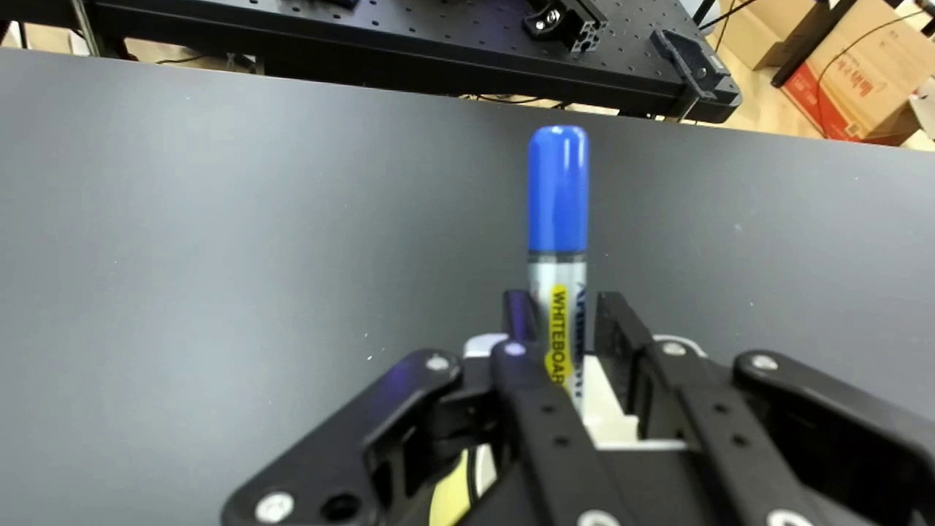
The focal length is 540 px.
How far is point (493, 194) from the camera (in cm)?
36.0
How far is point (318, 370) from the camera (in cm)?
25.6
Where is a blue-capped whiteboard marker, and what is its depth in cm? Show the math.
Location: (559, 141)
Edges: (528, 268), (586, 269)
Size in pixels = sqrt((586 - 528)^2 + (269 - 268)^2) = 58 px
True size: about 1.7 cm
Depth = focal length * true size / size in pixels = 540 * 1.7 / 58 = 15.8 cm
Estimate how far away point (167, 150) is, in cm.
30.5
